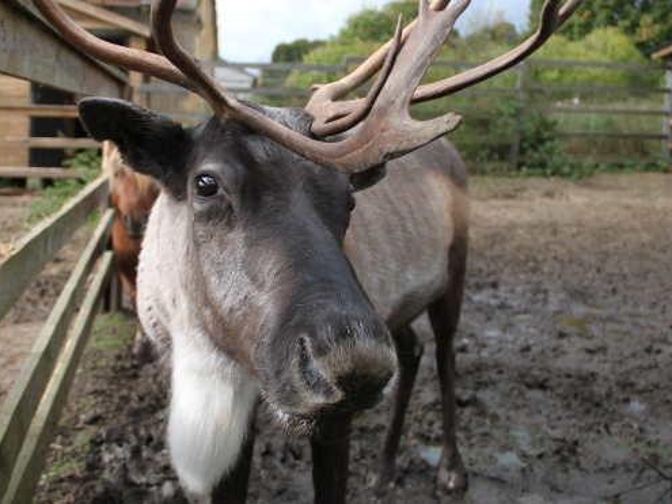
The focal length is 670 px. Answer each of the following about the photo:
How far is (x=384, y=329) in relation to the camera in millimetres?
1730

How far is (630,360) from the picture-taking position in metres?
4.99

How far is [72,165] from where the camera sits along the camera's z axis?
410 inches

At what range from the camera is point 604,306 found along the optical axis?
6269 mm

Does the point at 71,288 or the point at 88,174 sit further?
the point at 88,174

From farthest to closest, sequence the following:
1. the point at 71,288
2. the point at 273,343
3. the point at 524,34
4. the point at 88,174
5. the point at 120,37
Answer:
the point at 524,34
the point at 120,37
the point at 88,174
the point at 71,288
the point at 273,343

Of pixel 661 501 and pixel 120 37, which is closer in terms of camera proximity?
pixel 661 501

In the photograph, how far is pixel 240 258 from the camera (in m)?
2.02

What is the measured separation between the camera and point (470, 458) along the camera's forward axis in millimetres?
3763

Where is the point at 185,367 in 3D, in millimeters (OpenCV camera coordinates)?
(-583, 446, 2556)

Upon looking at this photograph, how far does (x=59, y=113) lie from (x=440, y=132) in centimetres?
1072

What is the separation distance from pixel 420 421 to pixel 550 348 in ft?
5.14

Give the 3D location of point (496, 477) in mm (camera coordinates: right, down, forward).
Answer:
(845, 1191, 3568)

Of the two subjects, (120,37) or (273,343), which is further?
(120,37)

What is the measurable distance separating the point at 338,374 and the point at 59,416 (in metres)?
2.37

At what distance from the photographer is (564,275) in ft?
23.8

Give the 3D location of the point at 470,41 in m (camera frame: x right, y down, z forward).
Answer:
(4.68, -7.34, 23.52)

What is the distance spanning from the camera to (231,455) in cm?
252

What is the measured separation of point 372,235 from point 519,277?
13.9 ft

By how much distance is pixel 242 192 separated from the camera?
206 centimetres

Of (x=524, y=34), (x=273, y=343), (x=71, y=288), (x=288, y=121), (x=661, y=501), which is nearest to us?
(x=273, y=343)

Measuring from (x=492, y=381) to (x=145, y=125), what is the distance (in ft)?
10.5

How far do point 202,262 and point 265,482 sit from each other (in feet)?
5.26
